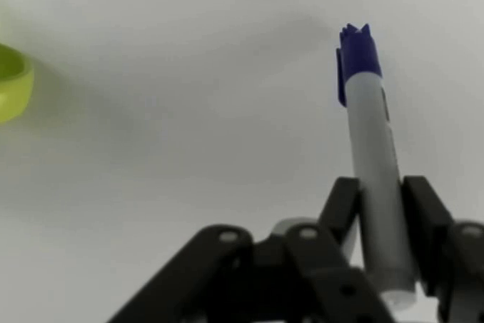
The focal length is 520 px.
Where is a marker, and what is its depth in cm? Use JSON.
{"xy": [387, 260], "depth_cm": 14.1}
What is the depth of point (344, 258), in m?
0.12
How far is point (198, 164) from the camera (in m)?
0.27
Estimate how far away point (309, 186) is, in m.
0.28
